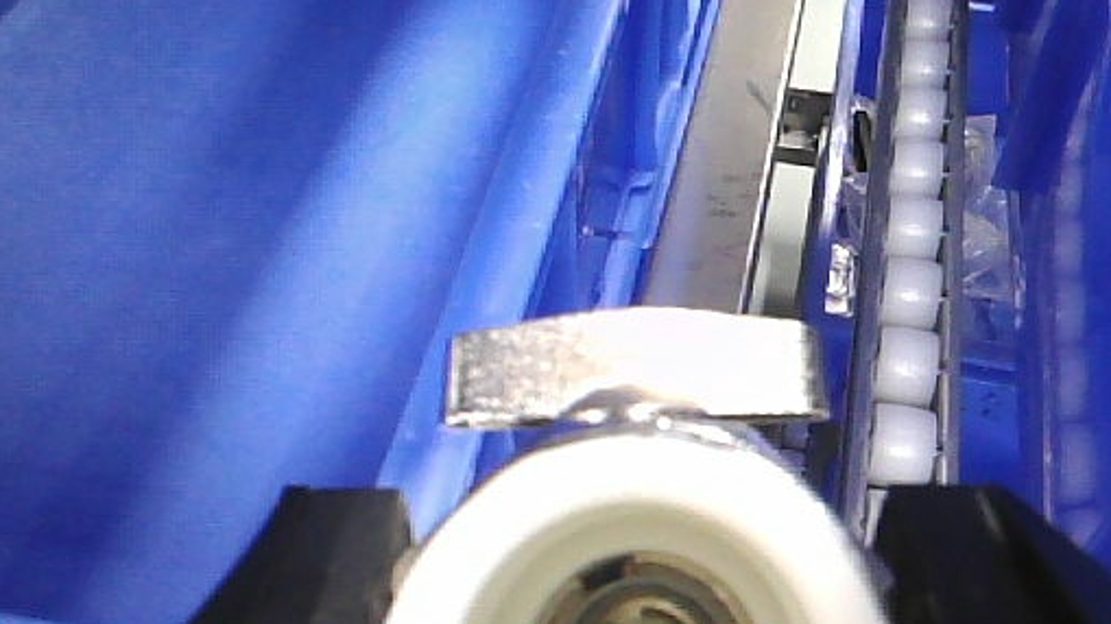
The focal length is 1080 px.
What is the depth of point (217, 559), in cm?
37.0
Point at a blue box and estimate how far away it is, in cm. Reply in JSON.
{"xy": [230, 199], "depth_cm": 45.9}
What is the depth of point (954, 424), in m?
0.430
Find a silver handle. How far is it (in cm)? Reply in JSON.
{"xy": [631, 378], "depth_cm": 12.1}
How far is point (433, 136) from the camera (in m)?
0.491
